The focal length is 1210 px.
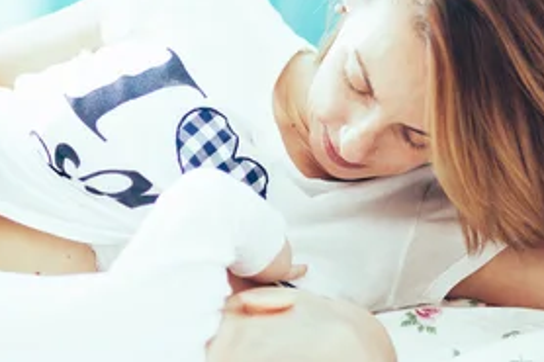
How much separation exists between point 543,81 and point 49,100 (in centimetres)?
50

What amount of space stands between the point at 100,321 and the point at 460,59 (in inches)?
17.7

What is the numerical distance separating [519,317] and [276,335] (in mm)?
423

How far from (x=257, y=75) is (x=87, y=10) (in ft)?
0.77

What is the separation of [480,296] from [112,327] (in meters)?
0.57

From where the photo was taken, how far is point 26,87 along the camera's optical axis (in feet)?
4.32

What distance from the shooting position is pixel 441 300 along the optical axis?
4.51 feet

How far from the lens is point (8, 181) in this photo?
1.17 meters

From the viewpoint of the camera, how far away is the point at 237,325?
3.40 ft

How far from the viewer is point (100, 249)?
118 cm

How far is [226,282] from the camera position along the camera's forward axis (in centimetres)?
105

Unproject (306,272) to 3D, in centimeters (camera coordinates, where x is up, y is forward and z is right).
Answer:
(-10, 126, 4)

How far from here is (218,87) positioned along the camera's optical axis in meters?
1.35

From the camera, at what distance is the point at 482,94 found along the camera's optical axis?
46.8 inches

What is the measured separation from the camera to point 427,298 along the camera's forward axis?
137 cm

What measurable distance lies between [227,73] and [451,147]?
30 centimetres

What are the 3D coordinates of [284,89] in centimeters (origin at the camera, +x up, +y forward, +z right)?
(11, 140, 1)

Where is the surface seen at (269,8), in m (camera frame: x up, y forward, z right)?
(0.21, 1.48, 0.00)

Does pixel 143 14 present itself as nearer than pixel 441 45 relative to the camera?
No
